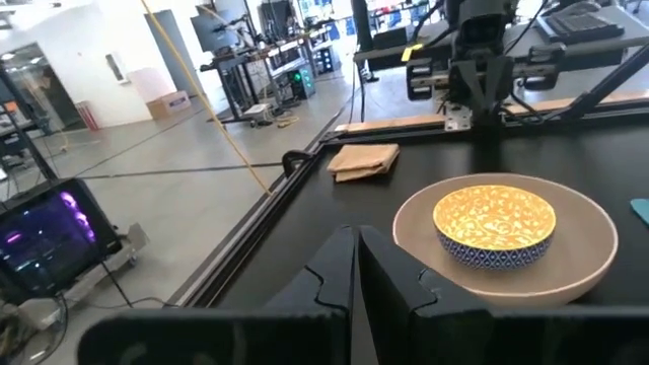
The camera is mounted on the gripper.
Prompt: How far does the plate @ (568, 266) sit to either side of the jaws?
a: right by 23.7 centimetres
b: left by 23.7 centimetres
Response: a

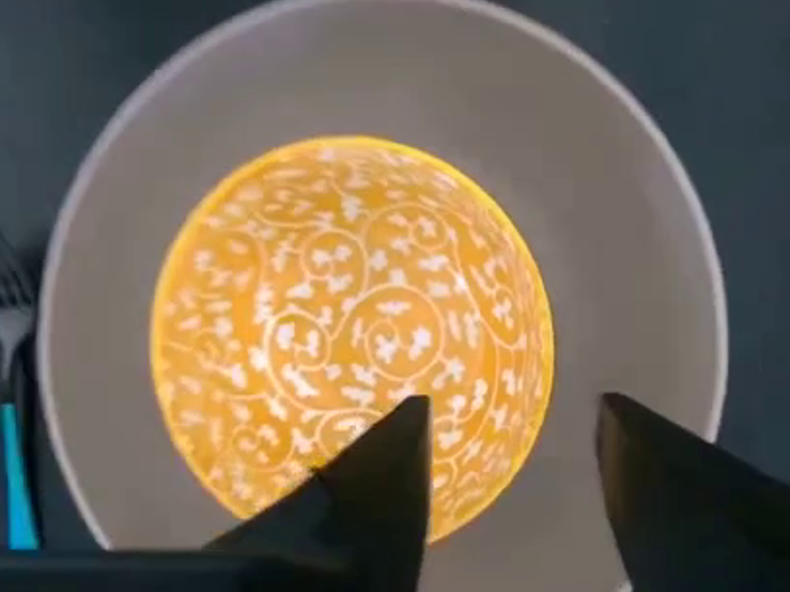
Prompt: How far does the bowl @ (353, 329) sit to either side of the jaws?
a: left by 4.1 centimetres
b: right by 4.1 centimetres
Response: a

